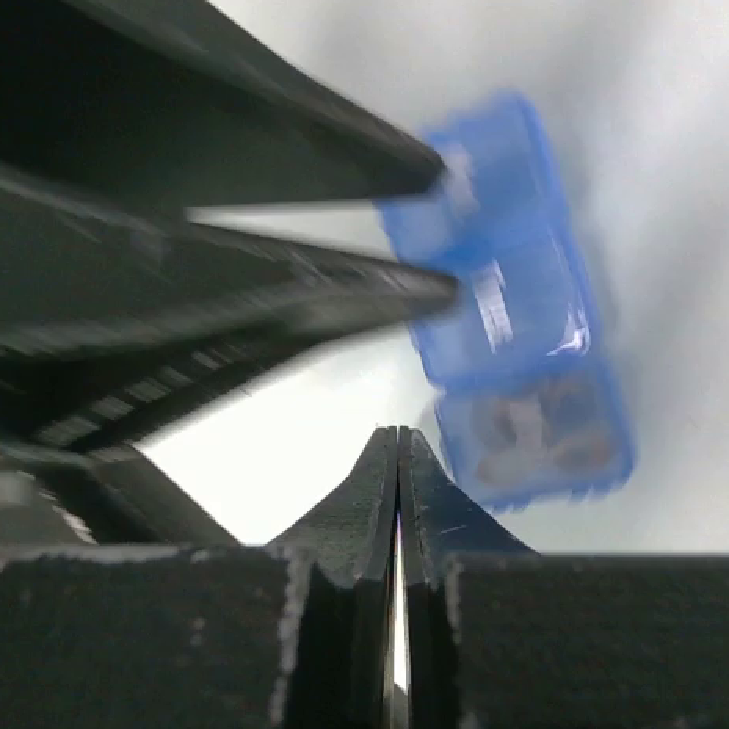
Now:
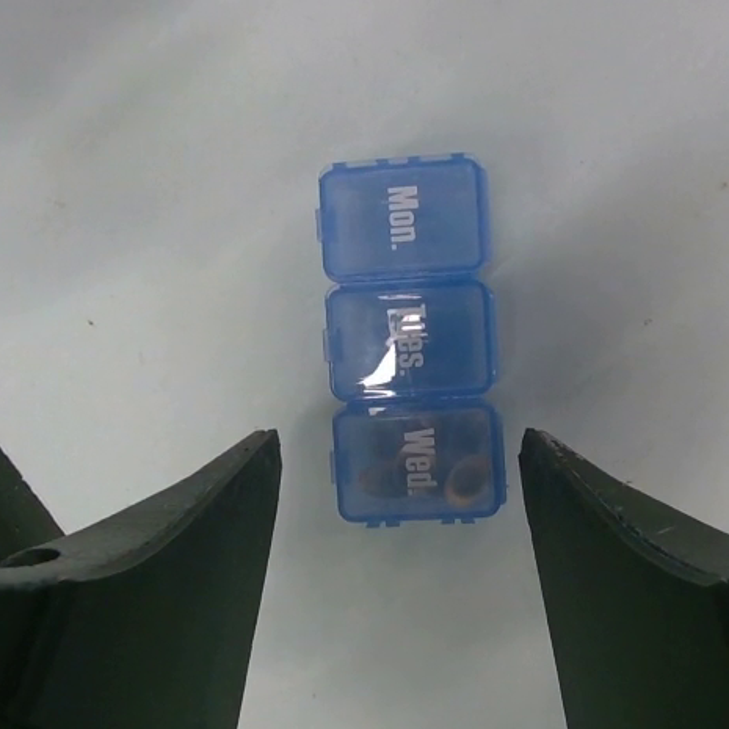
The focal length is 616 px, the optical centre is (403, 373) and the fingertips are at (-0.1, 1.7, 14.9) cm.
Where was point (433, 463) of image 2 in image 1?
[545, 431]
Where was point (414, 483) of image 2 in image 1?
[531, 456]
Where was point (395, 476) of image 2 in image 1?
[508, 453]
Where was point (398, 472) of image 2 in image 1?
[511, 448]
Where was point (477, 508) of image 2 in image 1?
[608, 472]
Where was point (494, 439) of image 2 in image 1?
[610, 398]
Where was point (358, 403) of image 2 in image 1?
[450, 387]
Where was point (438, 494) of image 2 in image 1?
[558, 463]
